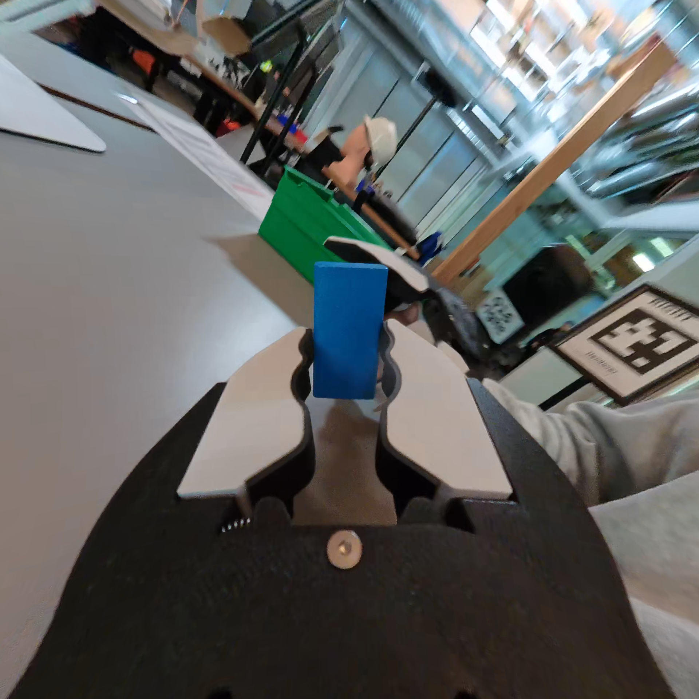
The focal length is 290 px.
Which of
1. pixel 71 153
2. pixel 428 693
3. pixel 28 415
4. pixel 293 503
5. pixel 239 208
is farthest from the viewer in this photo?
pixel 239 208

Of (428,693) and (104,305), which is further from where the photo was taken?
(104,305)

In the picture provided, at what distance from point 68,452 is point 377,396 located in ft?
0.87

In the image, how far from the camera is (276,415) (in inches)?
3.19

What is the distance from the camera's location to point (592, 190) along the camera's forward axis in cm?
329.7

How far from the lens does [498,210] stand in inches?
101.84

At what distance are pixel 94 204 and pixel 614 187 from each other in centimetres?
439.9

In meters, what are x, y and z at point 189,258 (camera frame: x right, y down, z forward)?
(-0.154, -0.087, 0.282)

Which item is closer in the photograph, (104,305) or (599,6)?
(104,305)

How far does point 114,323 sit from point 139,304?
27mm

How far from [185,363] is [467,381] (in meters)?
0.18

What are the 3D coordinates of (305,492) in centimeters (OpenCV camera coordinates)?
(-2.8, 9.1, 18.7)

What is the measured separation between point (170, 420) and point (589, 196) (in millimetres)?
4657

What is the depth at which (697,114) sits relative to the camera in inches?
72.36

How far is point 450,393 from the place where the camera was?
8.8cm

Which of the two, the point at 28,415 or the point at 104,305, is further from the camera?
the point at 104,305

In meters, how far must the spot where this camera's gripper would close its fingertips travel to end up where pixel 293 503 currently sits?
0.11

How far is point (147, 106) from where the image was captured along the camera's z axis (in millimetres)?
519

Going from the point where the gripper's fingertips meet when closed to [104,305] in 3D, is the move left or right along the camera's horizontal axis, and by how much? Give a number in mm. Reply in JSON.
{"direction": "left", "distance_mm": 152}

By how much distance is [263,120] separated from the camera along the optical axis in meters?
1.04

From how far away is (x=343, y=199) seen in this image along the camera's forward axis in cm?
179.0

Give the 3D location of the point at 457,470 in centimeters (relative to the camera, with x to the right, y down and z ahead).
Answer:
(2.4, 2.8, 6.7)

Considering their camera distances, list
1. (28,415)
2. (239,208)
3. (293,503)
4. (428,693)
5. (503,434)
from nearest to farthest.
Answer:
(428,693) < (503,434) < (28,415) < (293,503) < (239,208)

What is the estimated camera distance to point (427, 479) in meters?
0.07

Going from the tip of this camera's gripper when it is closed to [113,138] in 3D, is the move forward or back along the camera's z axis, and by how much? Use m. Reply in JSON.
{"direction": "forward", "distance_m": 0.208}

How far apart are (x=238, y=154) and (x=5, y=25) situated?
10.159 feet

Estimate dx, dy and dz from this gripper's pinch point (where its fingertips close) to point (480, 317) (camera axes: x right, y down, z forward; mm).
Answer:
(119, -20, 119)
